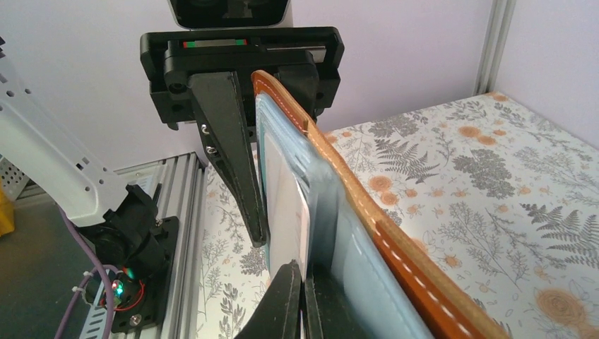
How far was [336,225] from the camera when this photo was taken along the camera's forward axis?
83 millimetres

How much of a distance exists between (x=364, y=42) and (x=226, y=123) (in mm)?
581

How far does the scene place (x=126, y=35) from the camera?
549 millimetres

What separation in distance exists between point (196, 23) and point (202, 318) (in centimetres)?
38.6

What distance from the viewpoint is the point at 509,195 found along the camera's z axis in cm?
48.0

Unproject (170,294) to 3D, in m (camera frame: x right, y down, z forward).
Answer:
(-0.192, 0.181, 0.444)

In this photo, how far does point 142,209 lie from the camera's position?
41.4 cm

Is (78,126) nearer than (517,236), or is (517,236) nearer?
(517,236)

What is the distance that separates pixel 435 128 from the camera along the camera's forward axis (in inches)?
25.46

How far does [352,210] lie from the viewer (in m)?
0.079

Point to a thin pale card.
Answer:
[290,219]

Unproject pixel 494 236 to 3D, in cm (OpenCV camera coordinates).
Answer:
(27.7, 9.3, 43.1)

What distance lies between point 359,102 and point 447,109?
0.656ft

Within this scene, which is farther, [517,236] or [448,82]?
[448,82]

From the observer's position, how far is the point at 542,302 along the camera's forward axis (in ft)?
1.169

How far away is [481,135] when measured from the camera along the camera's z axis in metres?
0.603

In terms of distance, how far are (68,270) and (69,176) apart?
0.902 ft

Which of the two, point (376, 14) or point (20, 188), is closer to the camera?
point (376, 14)
